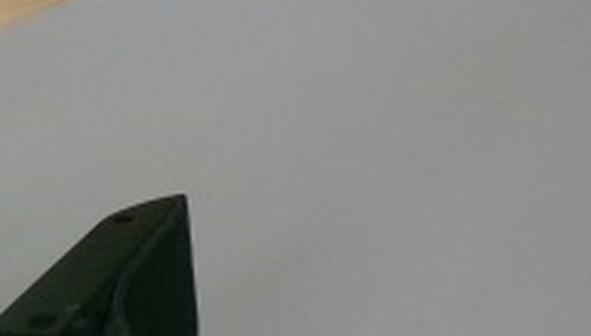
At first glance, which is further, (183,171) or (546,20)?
(546,20)

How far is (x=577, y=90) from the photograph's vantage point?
34.9cm

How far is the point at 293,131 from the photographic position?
12.29 inches

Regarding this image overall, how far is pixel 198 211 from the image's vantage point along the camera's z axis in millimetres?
279

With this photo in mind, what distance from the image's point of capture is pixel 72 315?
0.07 meters

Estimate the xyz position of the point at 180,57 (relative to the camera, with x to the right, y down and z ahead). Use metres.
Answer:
(-0.055, -0.053, 0.337)

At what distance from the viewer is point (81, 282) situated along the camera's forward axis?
0.08 m

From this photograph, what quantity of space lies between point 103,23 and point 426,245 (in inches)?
7.64

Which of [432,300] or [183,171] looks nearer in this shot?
[432,300]

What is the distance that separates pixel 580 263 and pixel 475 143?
76 mm

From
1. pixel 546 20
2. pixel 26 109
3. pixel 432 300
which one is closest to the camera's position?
pixel 432 300

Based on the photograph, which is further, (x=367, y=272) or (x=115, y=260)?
(x=367, y=272)

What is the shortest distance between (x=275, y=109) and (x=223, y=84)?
2.9 cm

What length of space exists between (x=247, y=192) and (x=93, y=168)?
0.06m

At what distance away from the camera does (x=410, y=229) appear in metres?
0.28

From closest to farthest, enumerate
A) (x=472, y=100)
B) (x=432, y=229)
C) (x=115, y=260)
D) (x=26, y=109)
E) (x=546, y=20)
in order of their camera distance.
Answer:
(x=115, y=260) < (x=432, y=229) < (x=26, y=109) < (x=472, y=100) < (x=546, y=20)

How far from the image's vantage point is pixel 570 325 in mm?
258

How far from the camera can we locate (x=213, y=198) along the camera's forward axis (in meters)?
0.28

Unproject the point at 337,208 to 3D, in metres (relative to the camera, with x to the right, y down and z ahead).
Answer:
(0.018, 0.018, 0.285)

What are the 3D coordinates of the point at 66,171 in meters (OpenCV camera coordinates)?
(-0.094, 0.002, 0.287)

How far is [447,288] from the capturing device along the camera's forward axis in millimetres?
264

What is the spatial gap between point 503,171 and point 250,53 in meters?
0.14

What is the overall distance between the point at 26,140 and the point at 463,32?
0.23 m
